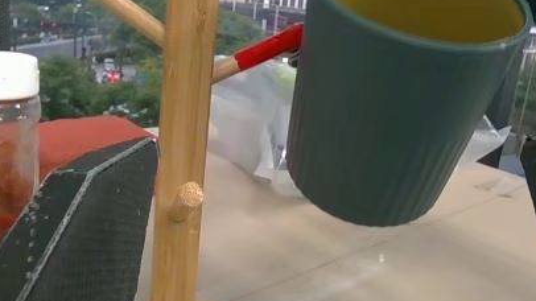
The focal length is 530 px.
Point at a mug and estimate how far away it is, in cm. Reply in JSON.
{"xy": [420, 94], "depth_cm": 17.8}
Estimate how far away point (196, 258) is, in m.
0.245
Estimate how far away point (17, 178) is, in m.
0.347
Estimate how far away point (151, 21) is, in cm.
20.7
